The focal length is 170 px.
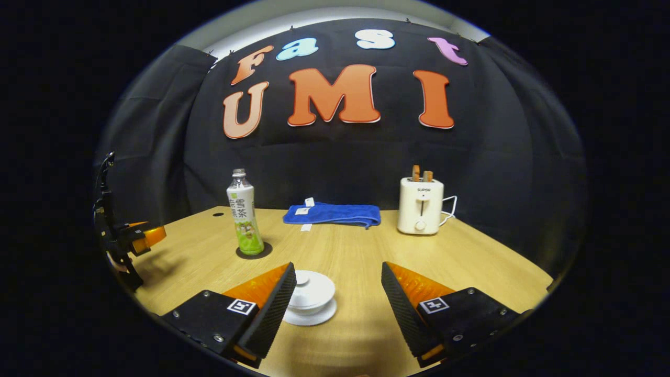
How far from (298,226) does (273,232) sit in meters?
0.095

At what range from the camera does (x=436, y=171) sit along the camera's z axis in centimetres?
60.4

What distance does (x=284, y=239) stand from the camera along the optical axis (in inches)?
17.51

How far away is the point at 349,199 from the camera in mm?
725

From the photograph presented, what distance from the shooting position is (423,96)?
1.693 ft

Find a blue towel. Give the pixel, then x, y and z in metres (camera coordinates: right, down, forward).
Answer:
(333, 213), at (-0.009, 0.086, 0.616)

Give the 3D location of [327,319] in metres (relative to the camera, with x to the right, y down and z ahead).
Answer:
(-0.010, 0.180, 0.154)

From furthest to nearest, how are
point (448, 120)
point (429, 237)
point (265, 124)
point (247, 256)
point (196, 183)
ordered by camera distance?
point (196, 183) → point (265, 124) → point (448, 120) → point (429, 237) → point (247, 256)

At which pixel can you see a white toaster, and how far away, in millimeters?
(419, 205), 416 millimeters

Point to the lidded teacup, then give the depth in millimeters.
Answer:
(310,294), 155 millimeters

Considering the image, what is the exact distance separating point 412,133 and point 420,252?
0.505m

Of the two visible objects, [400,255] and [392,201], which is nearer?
[400,255]

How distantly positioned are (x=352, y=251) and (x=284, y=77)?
2.867 ft

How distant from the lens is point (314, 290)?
16.1 cm

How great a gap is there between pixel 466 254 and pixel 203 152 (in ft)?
3.973

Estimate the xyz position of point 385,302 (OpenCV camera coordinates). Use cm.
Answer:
(7.4, 18.3, 19.2)

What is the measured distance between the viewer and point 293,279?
0.449ft

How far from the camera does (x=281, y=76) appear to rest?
608 mm

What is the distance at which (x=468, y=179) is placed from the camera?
0.560 meters

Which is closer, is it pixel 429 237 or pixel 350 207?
pixel 429 237
